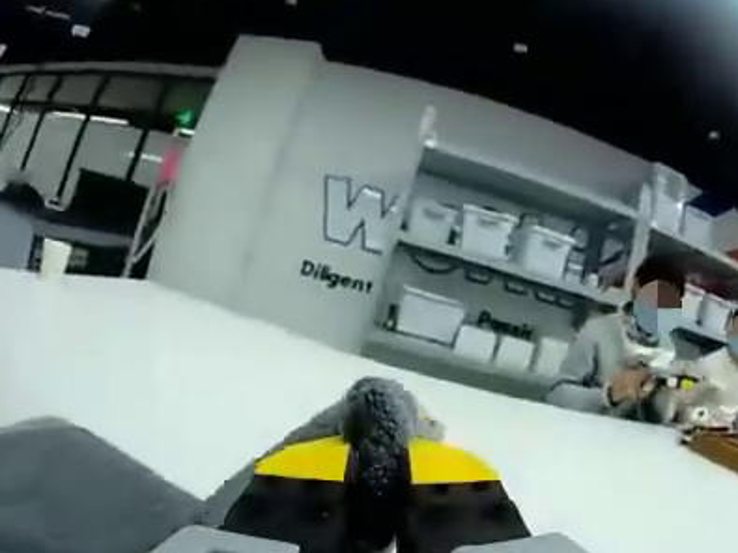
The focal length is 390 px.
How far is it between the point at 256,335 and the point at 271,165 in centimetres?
198.1

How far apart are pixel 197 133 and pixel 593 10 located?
2796 mm

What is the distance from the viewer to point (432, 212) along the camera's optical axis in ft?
7.487

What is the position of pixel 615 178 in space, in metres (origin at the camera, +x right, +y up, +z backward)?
(2.053, 0.789, -2.752)

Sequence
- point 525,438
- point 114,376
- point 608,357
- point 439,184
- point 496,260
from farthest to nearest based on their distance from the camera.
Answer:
point 439,184, point 496,260, point 608,357, point 525,438, point 114,376

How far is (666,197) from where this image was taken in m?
2.116

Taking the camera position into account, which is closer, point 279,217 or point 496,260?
point 496,260

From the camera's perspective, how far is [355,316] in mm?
2729

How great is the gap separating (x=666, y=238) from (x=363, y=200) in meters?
2.179

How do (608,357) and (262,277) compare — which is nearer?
(608,357)

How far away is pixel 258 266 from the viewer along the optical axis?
2.727 meters

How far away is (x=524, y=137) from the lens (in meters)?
2.770

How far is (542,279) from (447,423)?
61.91 inches

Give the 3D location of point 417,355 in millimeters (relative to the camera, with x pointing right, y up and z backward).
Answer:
(325, -533, -2598)

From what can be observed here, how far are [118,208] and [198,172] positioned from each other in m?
0.882

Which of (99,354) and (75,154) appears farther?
(75,154)

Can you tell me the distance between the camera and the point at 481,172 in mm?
2328

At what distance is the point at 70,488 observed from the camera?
18.1 cm

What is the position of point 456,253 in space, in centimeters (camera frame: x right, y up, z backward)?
(47.3, 12.3, -209.0)

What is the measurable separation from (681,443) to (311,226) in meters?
2.498

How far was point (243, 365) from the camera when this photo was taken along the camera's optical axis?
67.8 centimetres

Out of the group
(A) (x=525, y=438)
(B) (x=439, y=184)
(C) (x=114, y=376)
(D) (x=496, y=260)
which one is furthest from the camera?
(B) (x=439, y=184)

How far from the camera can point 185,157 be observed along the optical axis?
2.587m
